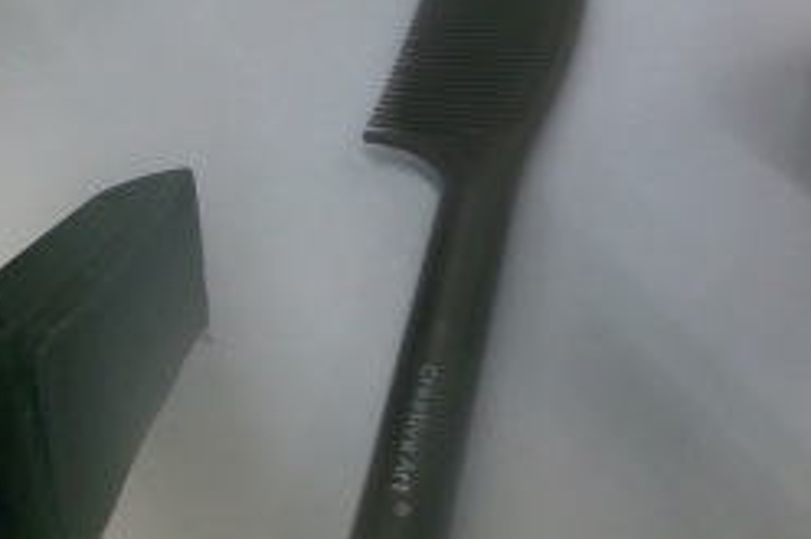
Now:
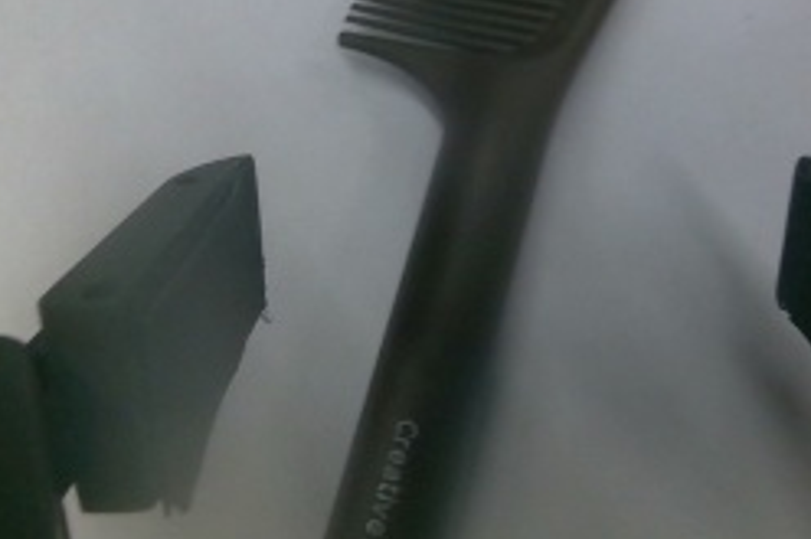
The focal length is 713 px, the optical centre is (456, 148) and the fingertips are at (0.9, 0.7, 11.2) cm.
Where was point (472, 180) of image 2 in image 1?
[461, 225]
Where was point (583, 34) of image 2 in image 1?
[536, 117]
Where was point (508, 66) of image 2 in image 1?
[486, 139]
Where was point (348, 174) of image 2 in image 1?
[369, 236]
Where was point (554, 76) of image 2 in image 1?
[517, 147]
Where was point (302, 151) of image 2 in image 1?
[334, 222]
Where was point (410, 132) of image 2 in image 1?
[416, 204]
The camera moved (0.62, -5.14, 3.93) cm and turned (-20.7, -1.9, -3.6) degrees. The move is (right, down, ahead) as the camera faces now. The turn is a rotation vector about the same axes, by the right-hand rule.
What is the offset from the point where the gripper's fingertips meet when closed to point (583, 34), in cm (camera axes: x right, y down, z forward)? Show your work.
Match in image 1: (536, 117)
Lens distortion: small
Corrected for the turn = (536, 117) rotated by (20.7, 1.9, 3.6) degrees = (579, -151)
Parallax in y = -151 - 34 = -185 px
Pixels from centre = -151 - 148 = -299 px
Depth = (focal length * move down - pixels from centre * move ahead) / parallax = (713 * (-5.14) - (-299) * 3.93) / (-185) = (-3664.82 - (-1175.07)) / (-185) = -2489.75 / (-185) = 13.5 cm
Right of the camera = (x - centre x) * depth / focal length = (583 - 456) * 13.5 / 713 = 2.4 cm
Down from the camera = (y - centre y) * depth / focal length = (34 - 148) * 13.5 / 713 = -2.2 cm
From the fingertips = (right, down, depth) - fingertips = (2.4, -2.2, 13.5) - (0.9, 0.7, 11.2) = (1.5, -2.9, 2.3) cm
Between the fingers? no
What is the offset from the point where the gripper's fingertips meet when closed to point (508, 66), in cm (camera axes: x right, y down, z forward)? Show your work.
Match in image 1: (486, 139)
Lens distortion: small
Corrected for the turn = (486, 139) rotated by (20.7, 1.9, 3.6) degrees = (522, -129)
Parallax in y = -129 - 66 = -195 px
Pixels from centre = -129 - 148 = -277 px
Depth = (focal length * move down - pixels from centre * move ahead) / parallax = (713 * (-5.14) - (-277) * 3.93) / (-195) = (-3664.82 - (-1088.61)) / (-195) = -2576.21 / (-195) = 13.2 cm
Right of the camera = (x - centre x) * depth / focal length = (508 - 456) * 13.2 / 713 = 1.0 cm
Down from the camera = (y - centre y) * depth / focal length = (66 - 148) * 13.2 / 713 = -1.5 cm
From the fingertips = (right, down, depth) - fingertips = (1.0, -1.5, 13.2) - (0.9, 0.7, 11.2) = (0.1, -2.2, 2.0) cm
Between the fingers? no
